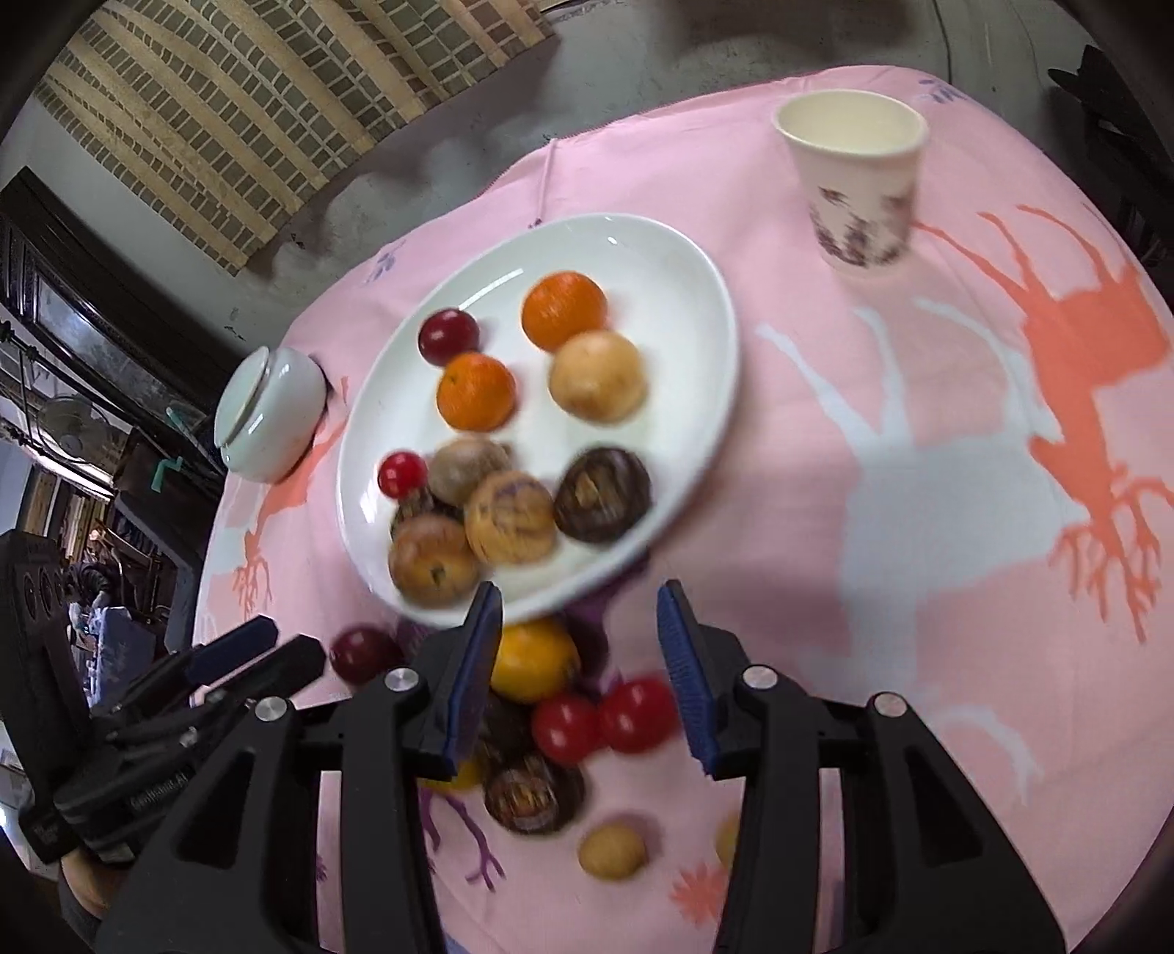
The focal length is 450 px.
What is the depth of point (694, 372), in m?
0.20
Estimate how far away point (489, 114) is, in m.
0.63
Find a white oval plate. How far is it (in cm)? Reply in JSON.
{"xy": [670, 303], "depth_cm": 22.2}
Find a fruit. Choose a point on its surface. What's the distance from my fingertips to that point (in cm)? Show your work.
Where the fingertips would meet: at (586, 604), depth ≈ 12.9 cm
Fruit: at (564, 306), depth ≈ 21.6 cm
Ahead = object depth - fingertip depth = 21.6 - 12.9 = 8.7 cm
Right of the fingertips ≈ -1.0 cm
Down from the fingertips ≈ -12.4 cm
Straight-line distance = √(ahead² + right² + down²) = √(8.7² + (-1.0)² + (-12.4)²) = 15.2 cm
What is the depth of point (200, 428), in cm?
112.9
